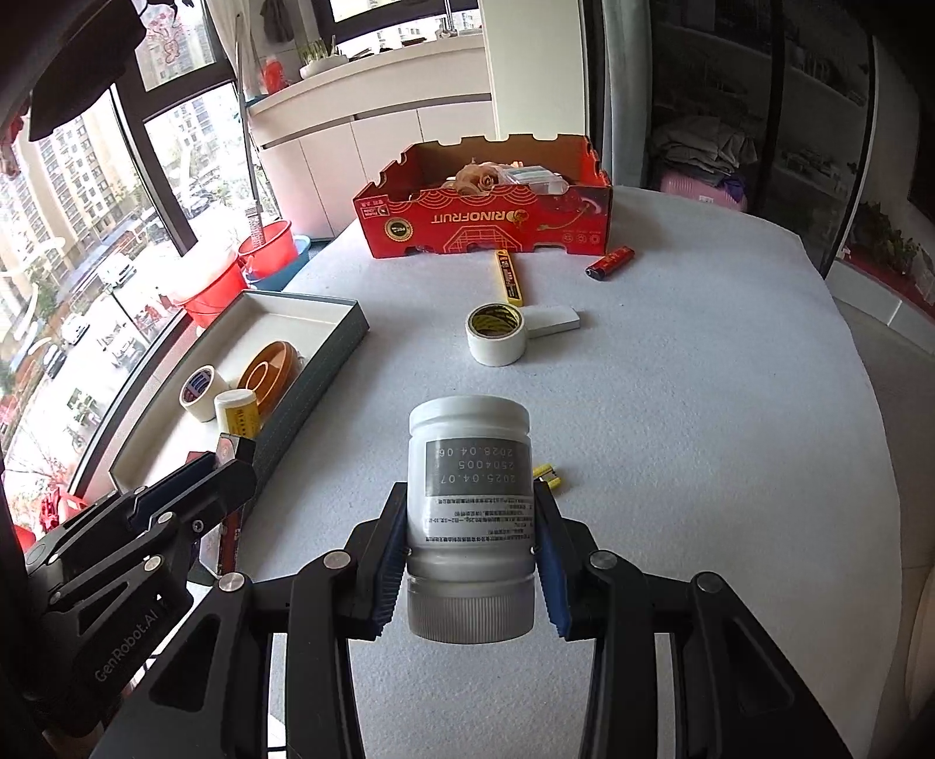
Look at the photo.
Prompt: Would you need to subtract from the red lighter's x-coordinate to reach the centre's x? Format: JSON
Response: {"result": "yes"}

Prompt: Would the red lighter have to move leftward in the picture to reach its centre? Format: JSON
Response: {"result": "yes"}

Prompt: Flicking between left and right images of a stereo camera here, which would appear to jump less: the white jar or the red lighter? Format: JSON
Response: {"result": "the red lighter"}

